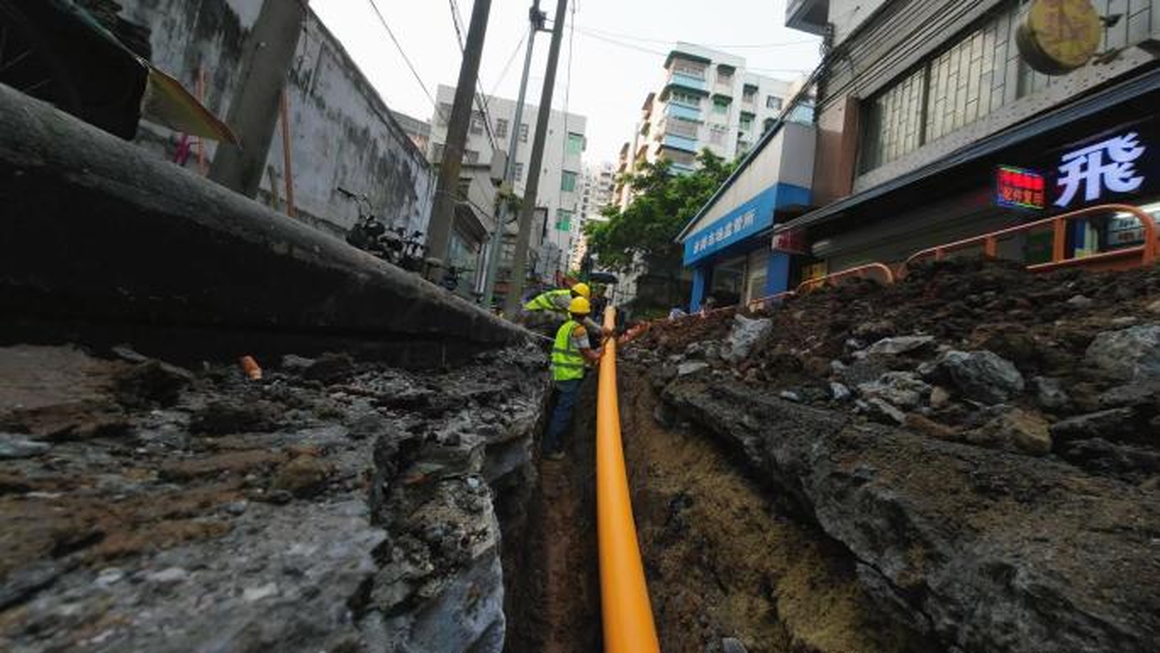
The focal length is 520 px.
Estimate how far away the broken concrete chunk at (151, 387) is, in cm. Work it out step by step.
Opposite edges: (112, 381), (192, 381)
Real span ≈ 19.6 cm
Span in pixels = 192 - 112 = 80 px
Depth = focal length × real span / span in pixels = 520 × 19.6 / 80 = 127.4 cm
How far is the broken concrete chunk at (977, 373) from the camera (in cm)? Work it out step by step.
Opposite edges: (937, 358), (1022, 392)
Real span ≈ 39.1 cm
Span in pixels = √((1022 - 937)² + (392 - 358)²) = 92 px
Depth = focal length × real span / span in pixels = 520 × 39.1 / 92 = 221.0 cm
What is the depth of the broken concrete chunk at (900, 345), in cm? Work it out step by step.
Opposite edges: (866, 349), (934, 341)
Real span ≈ 38.1 cm
Span in pixels = √((934 - 866)² + (349 - 341)²) = 68 px
Depth = focal length × real span / span in pixels = 520 × 38.1 / 68 = 291.4 cm
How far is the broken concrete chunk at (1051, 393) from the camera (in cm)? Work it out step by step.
Opposite edges: (1033, 392), (1067, 393)
Real span ≈ 13.1 cm
Span in pixels = √((1067 - 1033)² + (393 - 392)²) = 34 px
Depth = focal length × real span / span in pixels = 520 × 13.1 / 34 = 200.4 cm
